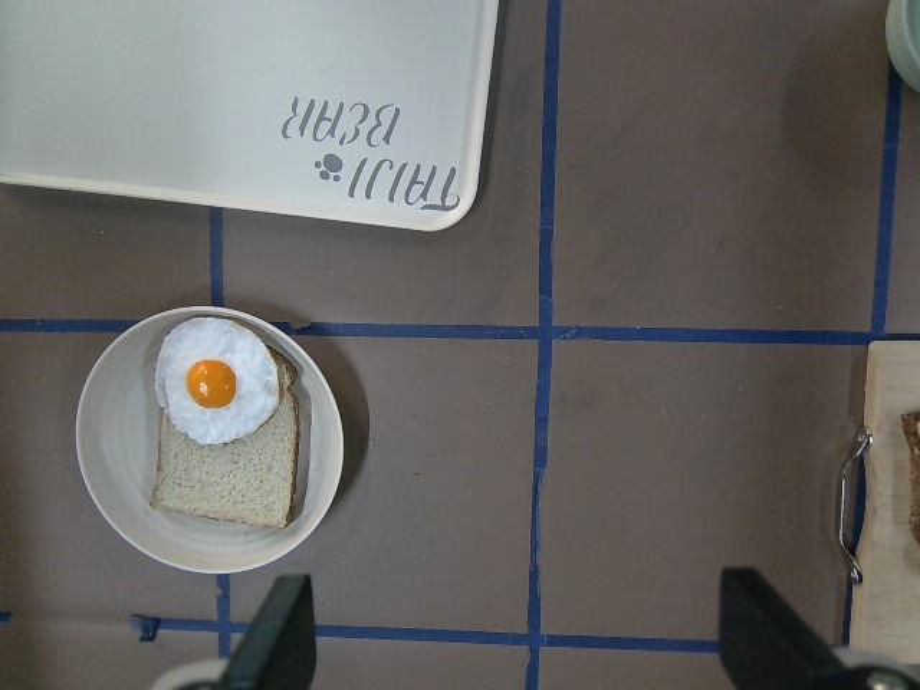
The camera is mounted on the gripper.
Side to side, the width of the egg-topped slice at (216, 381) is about 9.0 centimetres.
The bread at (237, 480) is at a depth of 49.6 centimetres.
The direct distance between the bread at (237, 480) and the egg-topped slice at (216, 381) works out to 7.8 centimetres.
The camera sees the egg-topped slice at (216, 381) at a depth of 47.5 centimetres.
